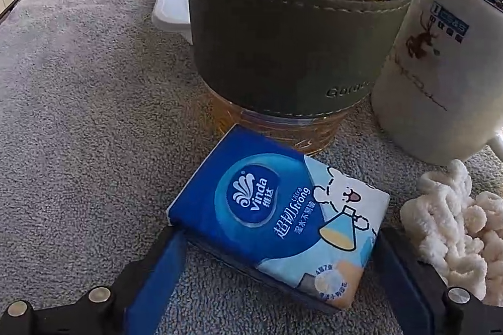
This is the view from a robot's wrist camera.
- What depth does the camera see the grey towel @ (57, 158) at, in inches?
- It's 5.5 inches away.
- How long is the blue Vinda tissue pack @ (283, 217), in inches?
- 2.8 inches end to end.
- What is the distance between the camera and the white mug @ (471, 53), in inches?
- The white mug @ (471, 53) sits about 4.3 inches away.
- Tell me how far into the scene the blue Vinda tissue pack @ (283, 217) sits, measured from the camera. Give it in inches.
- Around 4.2 inches.
